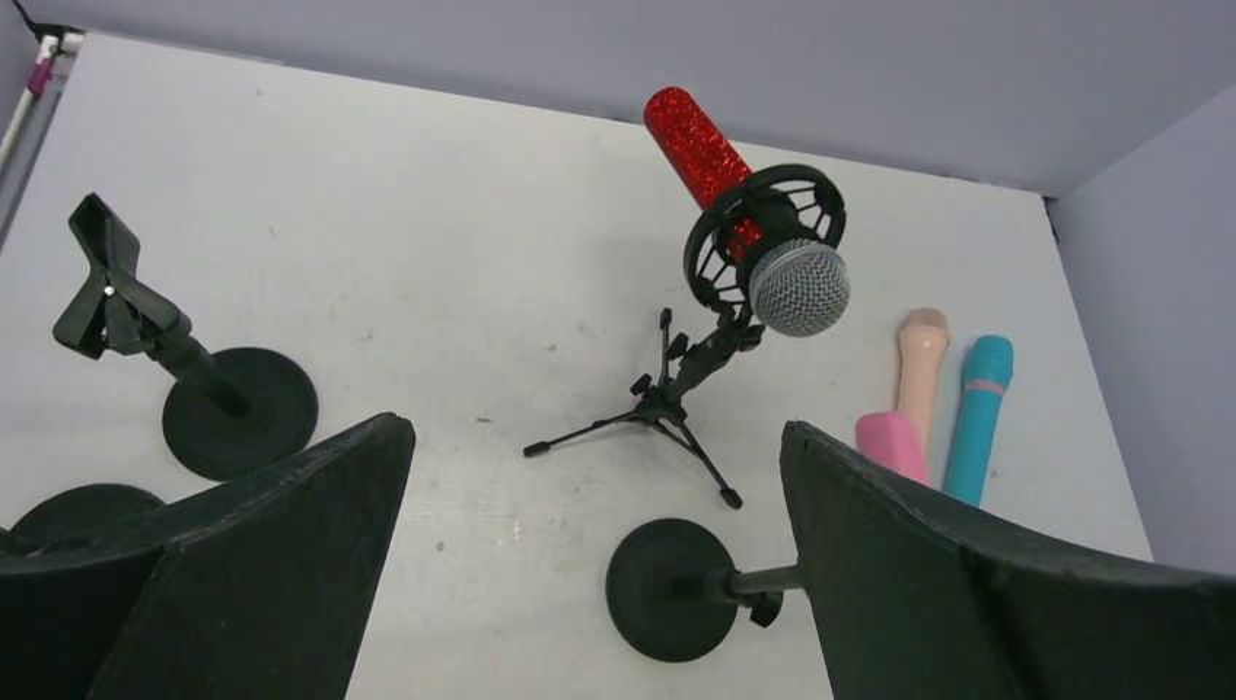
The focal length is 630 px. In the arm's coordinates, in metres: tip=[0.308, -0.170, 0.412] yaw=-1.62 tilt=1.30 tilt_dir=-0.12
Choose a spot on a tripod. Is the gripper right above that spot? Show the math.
Tripod: at (663, 409)
Where the gripper would land: (480, 570)
Error right in the image ≈ 0.133 m
Error up in the image ≈ 0.127 m
Image right, in the arm's axes = (cos(yaw), sin(yaw)) = (cos(-1.62), sin(-1.62)) = (-0.049, -0.999)
Image up, in the arm's axes = (-sin(yaw), cos(yaw)) = (0.999, -0.049)
Move = error right × image right + error up × image up = 0.133 × (-0.049, -0.999) + 0.127 × (0.999, -0.049) = (0.120, -0.139) m
Target = tip + move = (0.308, -0.170) + (0.120, -0.139) = (0.428, -0.309) m
Length of the move = √(0.120² + (-0.139)²) = 0.184 m
Lined up (within 0.02 m)? 0.184 ≥ 0.02, so no
